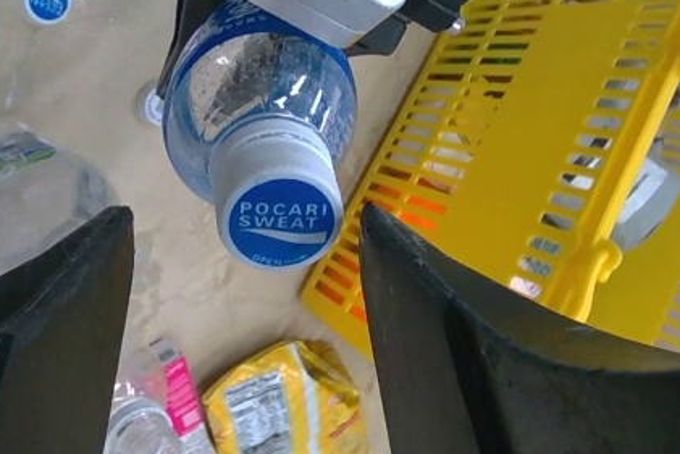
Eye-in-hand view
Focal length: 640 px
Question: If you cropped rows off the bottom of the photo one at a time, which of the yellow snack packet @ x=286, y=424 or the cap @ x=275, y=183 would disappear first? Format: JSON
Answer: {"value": "the yellow snack packet"}

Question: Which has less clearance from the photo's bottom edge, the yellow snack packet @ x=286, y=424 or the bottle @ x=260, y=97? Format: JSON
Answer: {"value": "the yellow snack packet"}

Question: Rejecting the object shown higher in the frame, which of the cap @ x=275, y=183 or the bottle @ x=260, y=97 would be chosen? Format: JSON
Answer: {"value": "the cap"}

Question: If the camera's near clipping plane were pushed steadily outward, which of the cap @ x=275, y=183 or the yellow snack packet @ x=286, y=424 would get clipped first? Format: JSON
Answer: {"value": "the cap"}

